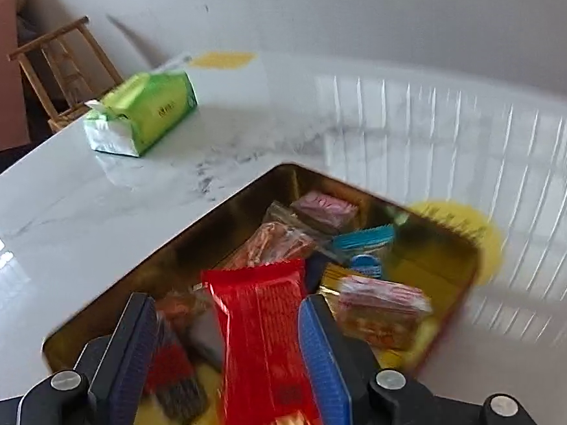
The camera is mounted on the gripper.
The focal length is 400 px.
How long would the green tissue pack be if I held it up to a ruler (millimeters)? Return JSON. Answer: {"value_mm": 160}
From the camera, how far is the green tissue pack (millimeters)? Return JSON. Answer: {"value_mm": 479}
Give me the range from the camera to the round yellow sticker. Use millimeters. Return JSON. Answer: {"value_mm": 289}
